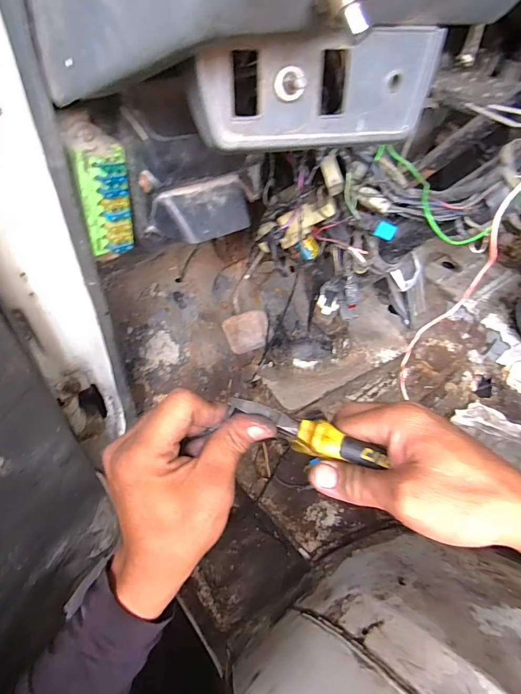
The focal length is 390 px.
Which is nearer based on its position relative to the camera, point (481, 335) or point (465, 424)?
point (465, 424)

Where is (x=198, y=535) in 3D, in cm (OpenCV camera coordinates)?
(-3.8, 11.5, 23.9)

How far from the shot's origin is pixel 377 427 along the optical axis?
0.817ft

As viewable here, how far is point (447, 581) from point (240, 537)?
288 millimetres

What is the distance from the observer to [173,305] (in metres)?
0.628

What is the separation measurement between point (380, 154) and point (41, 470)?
1.391 ft

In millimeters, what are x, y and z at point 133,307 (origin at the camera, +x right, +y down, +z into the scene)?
(-197, -62, 610)

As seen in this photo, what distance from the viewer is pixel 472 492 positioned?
0.212m

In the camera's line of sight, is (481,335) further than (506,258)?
No

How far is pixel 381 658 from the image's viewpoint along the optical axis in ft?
0.865

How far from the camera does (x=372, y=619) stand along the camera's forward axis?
0.294 m

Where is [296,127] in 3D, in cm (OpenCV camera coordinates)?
(2.0, -12.5, 22.2)

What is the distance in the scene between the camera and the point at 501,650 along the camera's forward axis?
260mm

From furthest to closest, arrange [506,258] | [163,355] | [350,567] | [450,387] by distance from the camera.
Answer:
[506,258], [450,387], [163,355], [350,567]

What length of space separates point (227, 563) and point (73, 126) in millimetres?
518

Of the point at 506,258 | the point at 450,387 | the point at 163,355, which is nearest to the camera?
the point at 163,355

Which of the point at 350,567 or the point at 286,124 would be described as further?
the point at 350,567

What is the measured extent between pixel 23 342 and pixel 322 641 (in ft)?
1.252

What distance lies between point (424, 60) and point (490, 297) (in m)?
0.675

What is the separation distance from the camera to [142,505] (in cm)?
22.6

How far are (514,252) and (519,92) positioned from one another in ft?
2.758

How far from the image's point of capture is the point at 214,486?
24.1 centimetres

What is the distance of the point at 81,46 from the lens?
0.207m
